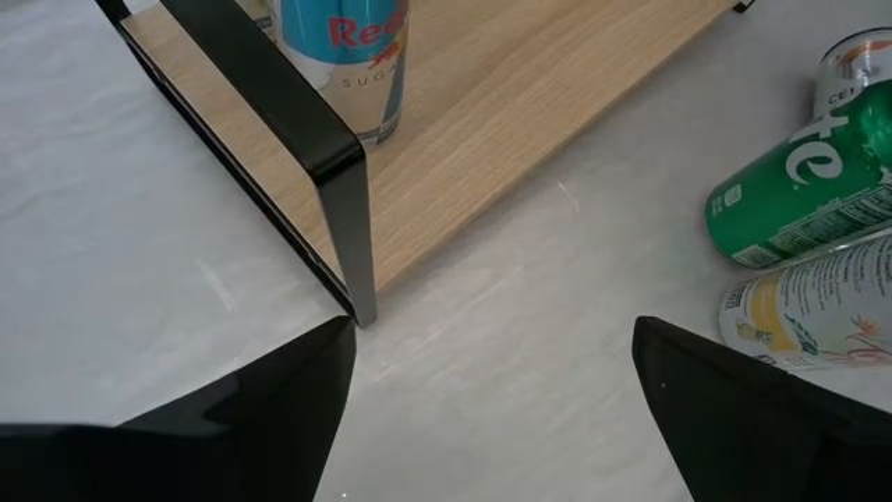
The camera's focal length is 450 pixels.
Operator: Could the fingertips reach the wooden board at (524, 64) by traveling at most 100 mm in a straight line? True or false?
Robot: False
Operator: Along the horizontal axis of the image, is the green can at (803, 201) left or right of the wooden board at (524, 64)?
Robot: Right
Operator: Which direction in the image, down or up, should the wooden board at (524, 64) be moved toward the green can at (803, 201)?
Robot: Down
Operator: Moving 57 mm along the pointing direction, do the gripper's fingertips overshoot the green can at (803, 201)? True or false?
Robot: False
